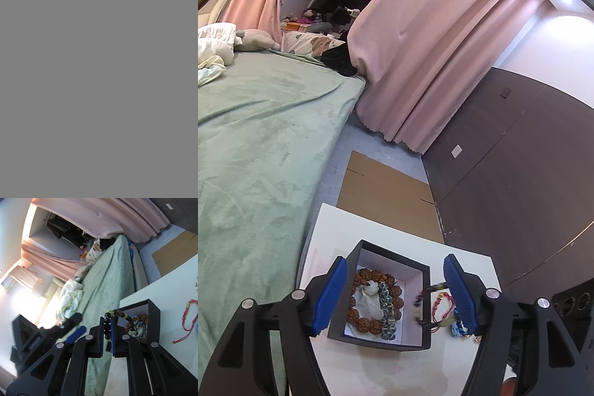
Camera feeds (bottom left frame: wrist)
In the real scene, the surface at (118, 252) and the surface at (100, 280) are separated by 0.289 m, point to point.
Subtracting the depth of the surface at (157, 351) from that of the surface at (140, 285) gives 0.536 m.
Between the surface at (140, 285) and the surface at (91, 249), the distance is 1.453 m.
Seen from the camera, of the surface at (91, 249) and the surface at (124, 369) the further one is the surface at (91, 249).
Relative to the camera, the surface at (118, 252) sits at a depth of 0.733 m.
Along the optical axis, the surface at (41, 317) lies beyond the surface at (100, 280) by 1.096 m.
